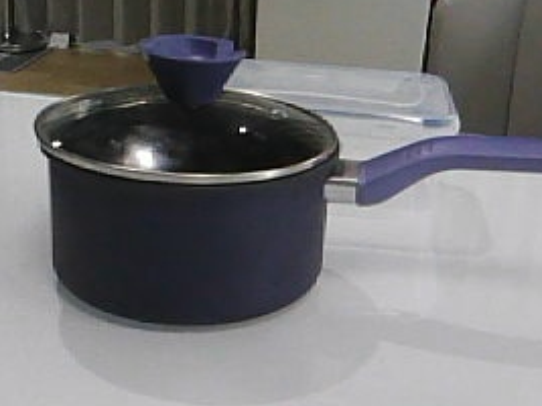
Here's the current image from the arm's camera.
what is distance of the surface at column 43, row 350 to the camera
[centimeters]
51.5 centimeters, roughly.
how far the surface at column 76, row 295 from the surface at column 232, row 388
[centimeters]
I get 12.4 centimeters.
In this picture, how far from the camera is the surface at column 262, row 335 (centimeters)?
That's 54.0 centimeters.
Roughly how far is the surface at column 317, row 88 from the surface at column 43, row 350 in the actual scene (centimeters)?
Somewhere around 31.9 centimeters.
